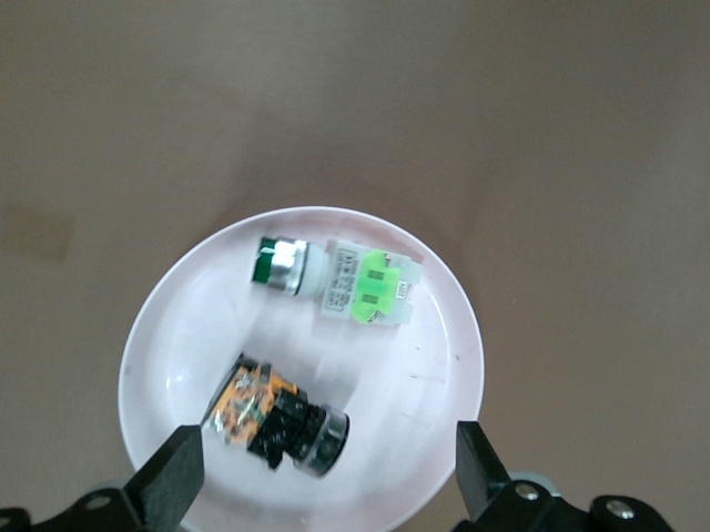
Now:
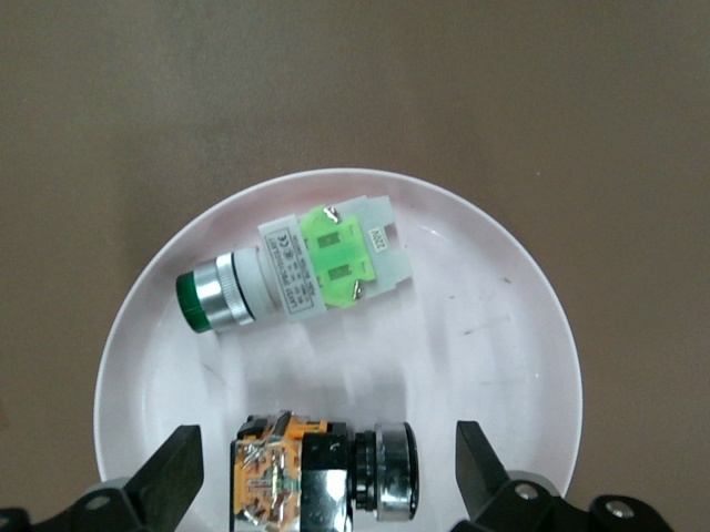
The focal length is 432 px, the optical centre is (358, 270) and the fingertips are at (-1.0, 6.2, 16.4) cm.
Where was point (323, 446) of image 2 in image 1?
[291, 402]
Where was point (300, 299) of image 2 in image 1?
[336, 302]
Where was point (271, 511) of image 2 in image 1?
[234, 426]
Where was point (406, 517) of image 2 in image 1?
[316, 475]
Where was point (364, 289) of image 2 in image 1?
[375, 317]
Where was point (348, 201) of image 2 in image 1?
[398, 255]
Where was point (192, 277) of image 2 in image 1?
[274, 244]
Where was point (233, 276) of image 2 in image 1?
[302, 261]
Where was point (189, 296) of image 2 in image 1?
[266, 256]
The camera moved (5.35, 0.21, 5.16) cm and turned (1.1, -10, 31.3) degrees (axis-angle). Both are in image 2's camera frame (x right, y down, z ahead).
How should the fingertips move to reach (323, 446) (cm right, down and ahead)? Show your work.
In image 1: (291, 402)
Lens distortion: small
Corrected for the turn = (291, 402) rotated by (-1.1, 10, -31.3) degrees = (444, 407)
Disparity in x = 444 − 323 = 121 px
Pixels from centre = 444 − 358 = 86 px
Depth = (focal length × move right − pixels from centre × move ahead) / disparity = (432 × 5.35 − 86 × 5.16) / 121 = (2311.2 − 443.76) / 121 = 1867.44 / 121 = 15.4 cm
Right of the camera = (x − centre x) × depth / focal length = (323 − 358) × 15.4 / 432 = -1.2 cm
Down from the camera = (y − centre y) × depth / focal length = (446 − 270) × 15.4 / 432 = 6.3 cm
From the fingertips = (right, down, depth) − fingertips = (-1.2, 6.3, 15.4) − (-1.0, 6.2, 16.4) = (-0.2, 0.1, -1.0) cm
Between the fingers? yes
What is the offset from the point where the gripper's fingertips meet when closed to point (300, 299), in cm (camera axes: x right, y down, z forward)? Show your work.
In image 1: (336, 302)
Lens distortion: small
Corrected for the turn = (336, 302) rotated by (-1.1, 10, -31.3) degrees = (430, 297)
Disparity in x = 430 − 300 = 130 px
Pixels from centre = 430 − 358 = 72 px
Depth = (focal length × move right − pixels from centre × move ahead) / disparity = (432 × 5.35 − 72 × 5.16) / 130 = (2311.2 − 371.52) / 130 = 1939.68 / 130 = 14.9 cm
Right of the camera = (x − centre x) × depth / focal length = (300 − 358) × 14.9 / 432 = -2.0 cm
Down from the camera = (y − centre y) × depth / focal length = (299 − 270) × 14.9 / 432 = 1.0 cm
From the fingertips = (right, down, depth) − fingertips = (-2.0, 1.0, 14.9) − (-1.0, 6.2, 16.4) = (-1.0, -5.2, -1.5) cm
Between the fingers? no
